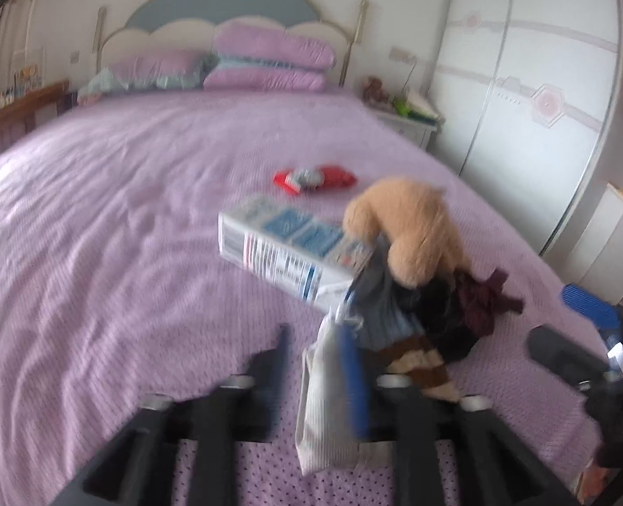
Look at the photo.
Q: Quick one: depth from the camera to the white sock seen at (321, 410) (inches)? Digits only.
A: 4.2
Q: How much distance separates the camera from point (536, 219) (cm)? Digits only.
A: 85.7
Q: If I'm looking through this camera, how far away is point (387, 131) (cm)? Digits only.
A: 73.7
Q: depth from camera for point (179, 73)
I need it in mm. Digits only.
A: 1024
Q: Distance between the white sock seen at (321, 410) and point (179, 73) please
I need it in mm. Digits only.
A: 1495
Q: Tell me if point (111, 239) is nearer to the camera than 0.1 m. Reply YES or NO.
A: NO
